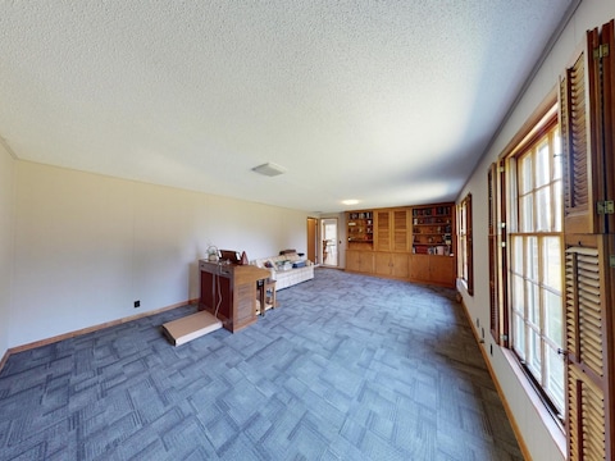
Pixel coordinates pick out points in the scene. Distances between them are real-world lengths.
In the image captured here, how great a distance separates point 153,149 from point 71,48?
129cm

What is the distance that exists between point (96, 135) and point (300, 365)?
304 centimetres

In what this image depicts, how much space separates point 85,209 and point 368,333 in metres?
4.39

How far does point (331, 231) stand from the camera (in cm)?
864

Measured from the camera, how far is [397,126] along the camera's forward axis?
1890 millimetres

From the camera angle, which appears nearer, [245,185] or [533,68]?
[533,68]

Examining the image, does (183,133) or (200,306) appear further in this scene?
(200,306)

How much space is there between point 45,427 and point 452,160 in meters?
4.59

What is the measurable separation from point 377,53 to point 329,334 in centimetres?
304

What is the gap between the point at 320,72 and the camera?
4.25 ft

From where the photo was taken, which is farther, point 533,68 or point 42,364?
point 42,364

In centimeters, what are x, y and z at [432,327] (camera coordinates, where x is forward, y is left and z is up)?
(331, -187, -145)

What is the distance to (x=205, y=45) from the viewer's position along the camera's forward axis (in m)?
1.12

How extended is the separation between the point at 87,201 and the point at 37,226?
58cm

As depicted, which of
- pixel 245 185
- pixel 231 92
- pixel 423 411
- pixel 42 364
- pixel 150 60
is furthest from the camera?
pixel 245 185

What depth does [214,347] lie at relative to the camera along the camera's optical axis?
9.06ft

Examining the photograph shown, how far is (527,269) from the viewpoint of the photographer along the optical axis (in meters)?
1.67

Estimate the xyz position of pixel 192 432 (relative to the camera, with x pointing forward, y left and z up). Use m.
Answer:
(1.62, 0.85, -1.48)

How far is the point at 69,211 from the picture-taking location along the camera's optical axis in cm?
303

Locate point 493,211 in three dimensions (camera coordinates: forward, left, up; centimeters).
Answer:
(214, -181, 18)

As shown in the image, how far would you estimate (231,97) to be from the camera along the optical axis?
1.51m

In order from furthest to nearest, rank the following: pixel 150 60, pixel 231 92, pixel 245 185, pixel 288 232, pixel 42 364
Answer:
pixel 288 232 → pixel 245 185 → pixel 42 364 → pixel 231 92 → pixel 150 60

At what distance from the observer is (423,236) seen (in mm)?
6219
